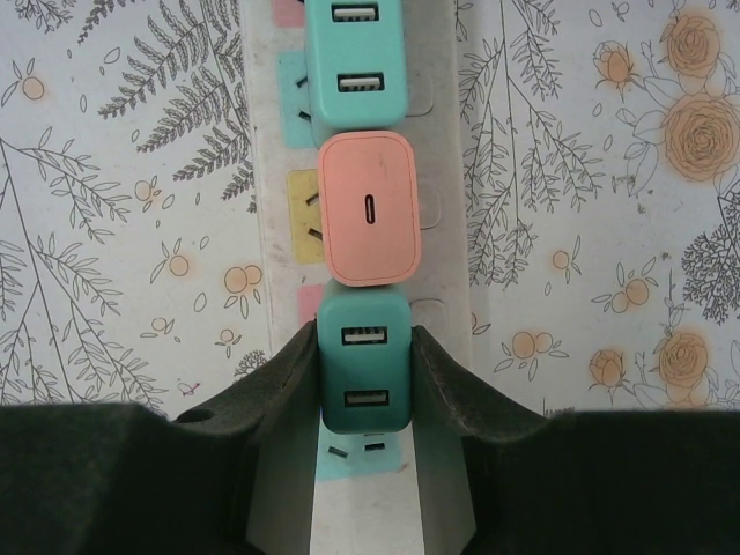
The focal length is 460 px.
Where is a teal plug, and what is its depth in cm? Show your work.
Pixel: (363, 320)
Edge pixels: (364, 288), (364, 433)
Apparent size = 433 - 288 = 145 px
True size ≈ 4.0 cm
Depth = focal length * true size / apparent size = 460 * 4.0 / 145 = 12.7 cm
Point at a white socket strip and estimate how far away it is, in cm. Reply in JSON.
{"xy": [363, 515], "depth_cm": 17.8}
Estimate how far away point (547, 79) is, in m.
0.202
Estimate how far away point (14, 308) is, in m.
0.187
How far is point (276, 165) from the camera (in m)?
0.164
